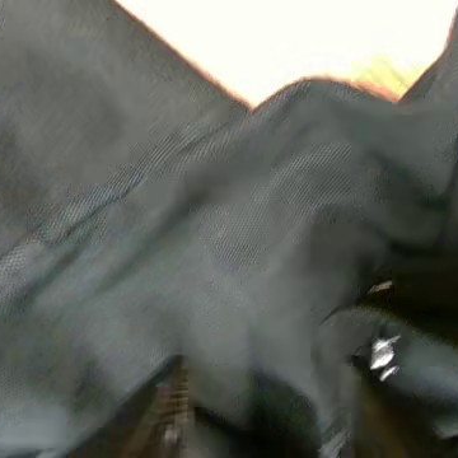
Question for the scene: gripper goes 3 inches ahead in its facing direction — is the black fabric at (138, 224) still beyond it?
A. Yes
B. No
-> B. No
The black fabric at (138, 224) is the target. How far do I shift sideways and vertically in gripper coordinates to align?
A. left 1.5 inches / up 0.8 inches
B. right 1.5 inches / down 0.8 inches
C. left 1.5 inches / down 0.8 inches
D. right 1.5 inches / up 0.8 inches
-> A. left 1.5 inches / up 0.8 inches
